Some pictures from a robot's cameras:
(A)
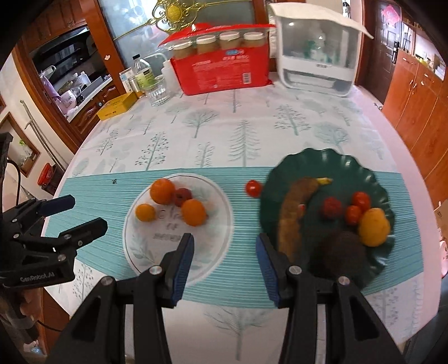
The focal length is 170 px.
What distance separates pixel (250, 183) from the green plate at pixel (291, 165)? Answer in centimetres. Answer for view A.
7.8
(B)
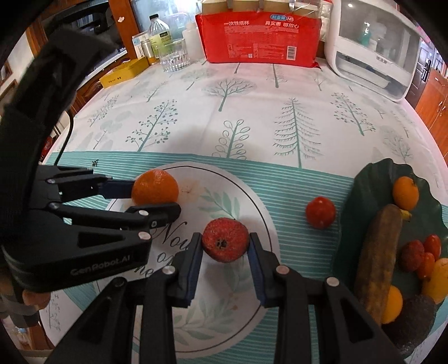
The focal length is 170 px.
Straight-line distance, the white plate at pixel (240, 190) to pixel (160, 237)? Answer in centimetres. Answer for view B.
9.0
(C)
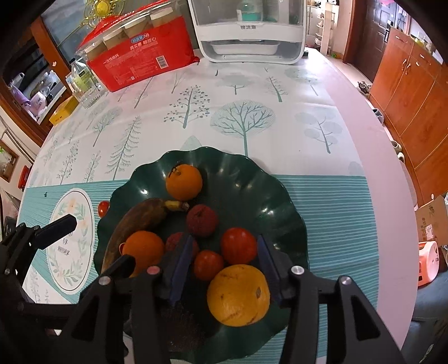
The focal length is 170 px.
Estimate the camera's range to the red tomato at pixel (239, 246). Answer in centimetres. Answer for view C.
14.4
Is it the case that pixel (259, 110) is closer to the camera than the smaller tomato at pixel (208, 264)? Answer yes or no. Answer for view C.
no
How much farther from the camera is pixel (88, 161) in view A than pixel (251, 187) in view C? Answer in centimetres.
24.5
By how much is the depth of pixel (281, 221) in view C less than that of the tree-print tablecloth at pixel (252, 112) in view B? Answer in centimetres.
6.6
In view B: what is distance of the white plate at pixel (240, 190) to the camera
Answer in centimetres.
16.6
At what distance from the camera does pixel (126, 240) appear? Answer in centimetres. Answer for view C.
14.6
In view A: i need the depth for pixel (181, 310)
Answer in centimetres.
19.4
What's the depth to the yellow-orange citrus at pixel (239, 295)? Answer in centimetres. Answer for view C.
10.5
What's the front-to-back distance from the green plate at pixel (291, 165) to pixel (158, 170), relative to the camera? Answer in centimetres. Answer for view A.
7.1
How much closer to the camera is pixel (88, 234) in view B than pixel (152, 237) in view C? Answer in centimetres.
8.7
